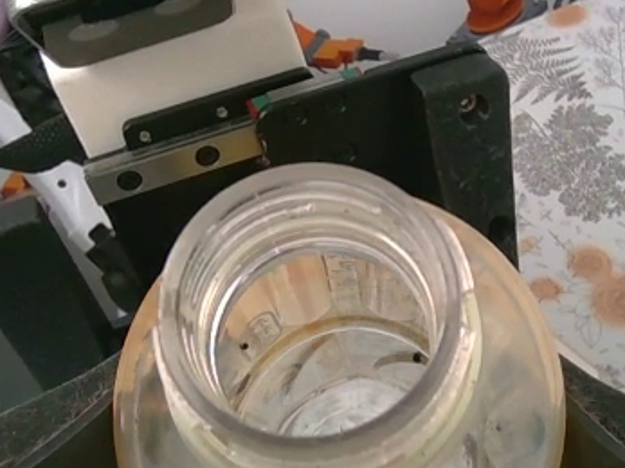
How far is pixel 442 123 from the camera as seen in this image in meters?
0.167

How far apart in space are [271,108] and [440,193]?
0.150 ft

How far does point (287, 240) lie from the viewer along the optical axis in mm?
105

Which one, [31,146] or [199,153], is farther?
[31,146]

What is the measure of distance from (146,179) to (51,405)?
0.086 metres

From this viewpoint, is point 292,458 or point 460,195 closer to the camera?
point 292,458

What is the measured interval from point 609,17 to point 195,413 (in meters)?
0.729

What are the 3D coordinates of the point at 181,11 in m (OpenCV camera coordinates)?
(-0.025, -0.043, 0.140)

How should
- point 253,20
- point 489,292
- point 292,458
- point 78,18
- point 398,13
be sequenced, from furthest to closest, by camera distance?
point 398,13 > point 253,20 > point 78,18 > point 489,292 > point 292,458

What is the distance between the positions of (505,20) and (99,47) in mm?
754

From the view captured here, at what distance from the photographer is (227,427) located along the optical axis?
0.084m

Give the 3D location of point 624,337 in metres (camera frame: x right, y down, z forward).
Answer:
(0.210, 0.070, 0.465)

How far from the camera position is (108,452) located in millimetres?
97

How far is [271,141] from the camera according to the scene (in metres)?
0.173

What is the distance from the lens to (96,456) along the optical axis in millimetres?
93

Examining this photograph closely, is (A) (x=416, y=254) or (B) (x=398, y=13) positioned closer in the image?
(A) (x=416, y=254)

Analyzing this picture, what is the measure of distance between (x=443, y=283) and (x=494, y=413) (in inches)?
0.80

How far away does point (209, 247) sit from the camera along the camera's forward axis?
0.336ft

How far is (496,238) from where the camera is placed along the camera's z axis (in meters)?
0.182

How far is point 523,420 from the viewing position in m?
0.096

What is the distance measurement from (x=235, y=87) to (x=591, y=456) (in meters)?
0.125

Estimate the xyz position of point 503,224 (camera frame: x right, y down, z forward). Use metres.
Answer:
(0.050, -0.003, 0.181)

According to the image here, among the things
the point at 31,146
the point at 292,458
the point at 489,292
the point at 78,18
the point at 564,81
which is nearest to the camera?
the point at 292,458
